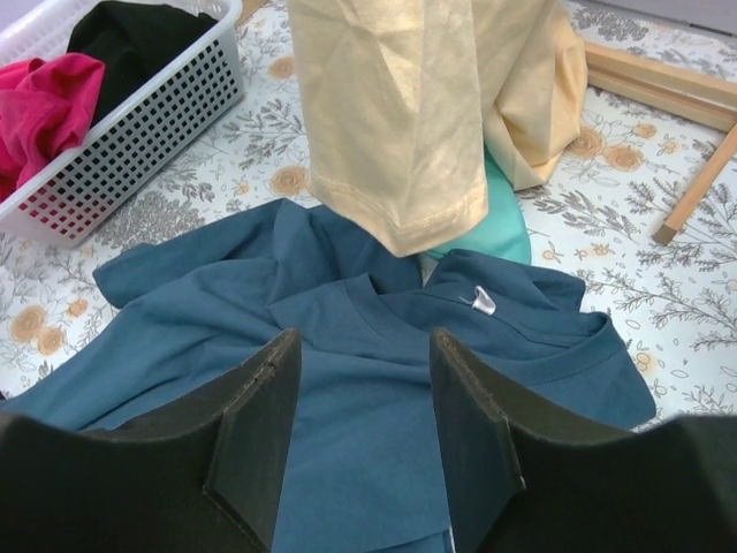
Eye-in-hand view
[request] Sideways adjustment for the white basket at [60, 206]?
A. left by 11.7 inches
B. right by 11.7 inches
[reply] A.
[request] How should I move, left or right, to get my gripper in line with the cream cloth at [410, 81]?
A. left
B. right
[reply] B.
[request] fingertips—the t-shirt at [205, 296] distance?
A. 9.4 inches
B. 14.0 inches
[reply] A.
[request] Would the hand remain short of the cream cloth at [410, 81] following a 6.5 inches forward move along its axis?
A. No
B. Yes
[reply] A.
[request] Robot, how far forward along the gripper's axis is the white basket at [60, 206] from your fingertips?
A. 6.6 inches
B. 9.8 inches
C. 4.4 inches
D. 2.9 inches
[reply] B.
